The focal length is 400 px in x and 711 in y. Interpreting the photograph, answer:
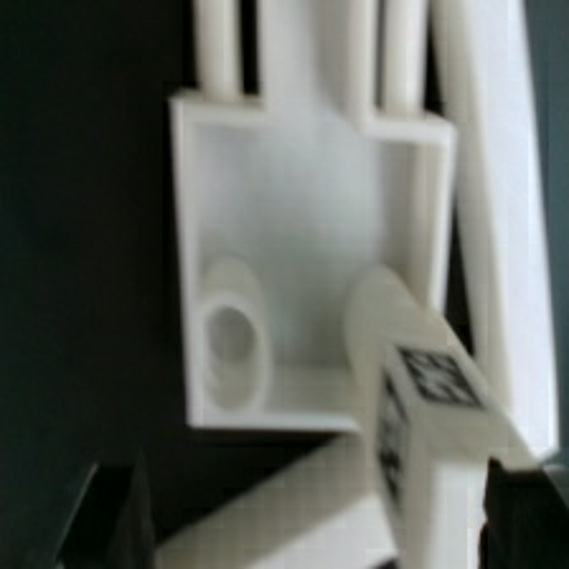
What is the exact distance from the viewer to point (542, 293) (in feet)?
0.530

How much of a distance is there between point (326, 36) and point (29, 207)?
0.130 m

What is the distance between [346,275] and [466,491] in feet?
0.297

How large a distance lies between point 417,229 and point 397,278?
0.049 feet

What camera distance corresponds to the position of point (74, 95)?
0.162 m

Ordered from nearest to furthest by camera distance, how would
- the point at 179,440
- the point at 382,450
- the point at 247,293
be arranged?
1. the point at 382,450
2. the point at 247,293
3. the point at 179,440

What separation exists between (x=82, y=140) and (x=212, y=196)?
5.3 cm

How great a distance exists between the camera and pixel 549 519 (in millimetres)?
70

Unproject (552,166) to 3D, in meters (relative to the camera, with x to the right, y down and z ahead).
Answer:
(0.121, -0.029, 0.184)

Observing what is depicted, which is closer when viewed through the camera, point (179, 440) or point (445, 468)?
point (445, 468)

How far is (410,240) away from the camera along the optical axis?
0.583 feet

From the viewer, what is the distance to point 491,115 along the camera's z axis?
147 millimetres

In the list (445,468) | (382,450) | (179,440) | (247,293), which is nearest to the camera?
(445,468)

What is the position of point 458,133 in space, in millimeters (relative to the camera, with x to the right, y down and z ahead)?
(64, -31, 151)

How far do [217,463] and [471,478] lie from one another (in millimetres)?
128

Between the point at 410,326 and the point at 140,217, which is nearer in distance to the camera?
the point at 410,326

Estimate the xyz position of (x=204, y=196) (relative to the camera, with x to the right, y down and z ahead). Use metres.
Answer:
(-0.036, -0.020, 0.172)

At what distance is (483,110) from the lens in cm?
14.7

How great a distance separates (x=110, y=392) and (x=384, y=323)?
0.126 meters

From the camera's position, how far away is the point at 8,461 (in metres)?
0.189

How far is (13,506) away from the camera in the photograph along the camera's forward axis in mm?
193

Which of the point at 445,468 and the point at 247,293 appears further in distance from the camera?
the point at 247,293

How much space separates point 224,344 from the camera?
0.591 feet
